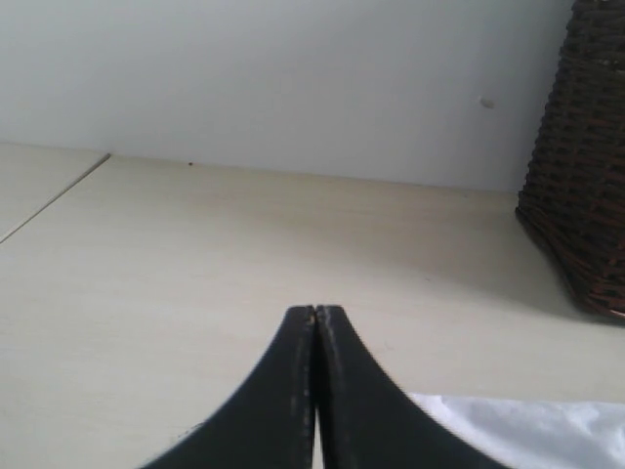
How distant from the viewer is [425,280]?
1.561 feet

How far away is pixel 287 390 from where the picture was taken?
7.9cm

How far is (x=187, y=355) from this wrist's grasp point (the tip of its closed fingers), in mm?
280

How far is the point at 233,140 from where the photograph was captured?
2.203 ft

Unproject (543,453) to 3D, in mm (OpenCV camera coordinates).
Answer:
(144, 149, 300)

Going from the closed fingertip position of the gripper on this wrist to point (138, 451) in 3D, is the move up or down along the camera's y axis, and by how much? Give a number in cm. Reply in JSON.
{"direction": "down", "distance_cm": 11.5}

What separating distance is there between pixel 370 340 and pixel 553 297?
0.20 m

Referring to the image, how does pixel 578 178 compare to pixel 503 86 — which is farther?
pixel 503 86

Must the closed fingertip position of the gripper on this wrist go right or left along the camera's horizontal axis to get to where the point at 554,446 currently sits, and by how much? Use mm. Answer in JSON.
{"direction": "right", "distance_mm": 149}

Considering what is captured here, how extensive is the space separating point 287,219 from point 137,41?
0.988 ft

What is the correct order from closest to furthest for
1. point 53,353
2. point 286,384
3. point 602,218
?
point 286,384
point 53,353
point 602,218

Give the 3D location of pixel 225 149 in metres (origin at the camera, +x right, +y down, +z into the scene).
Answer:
(-0.121, -0.090, 0.680)

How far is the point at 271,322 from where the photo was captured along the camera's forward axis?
40.8cm

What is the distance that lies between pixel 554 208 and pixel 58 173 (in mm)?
605

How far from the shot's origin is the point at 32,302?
41.3 centimetres

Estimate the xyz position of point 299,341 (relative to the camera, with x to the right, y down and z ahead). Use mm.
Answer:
(-2, 25, 95)

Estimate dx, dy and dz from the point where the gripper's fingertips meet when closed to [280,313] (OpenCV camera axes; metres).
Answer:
(-0.028, 0.056, 0.300)

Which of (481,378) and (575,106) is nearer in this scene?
(481,378)

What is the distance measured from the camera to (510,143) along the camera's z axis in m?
0.63

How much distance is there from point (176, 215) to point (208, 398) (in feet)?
0.89

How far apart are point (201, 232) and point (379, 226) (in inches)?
8.07

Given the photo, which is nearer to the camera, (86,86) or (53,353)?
(53,353)

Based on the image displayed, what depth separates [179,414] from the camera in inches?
12.75

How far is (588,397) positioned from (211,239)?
36.7 cm

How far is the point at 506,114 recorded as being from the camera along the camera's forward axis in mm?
614

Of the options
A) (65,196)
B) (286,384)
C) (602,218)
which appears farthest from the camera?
(65,196)

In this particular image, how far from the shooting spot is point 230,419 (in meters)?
0.07
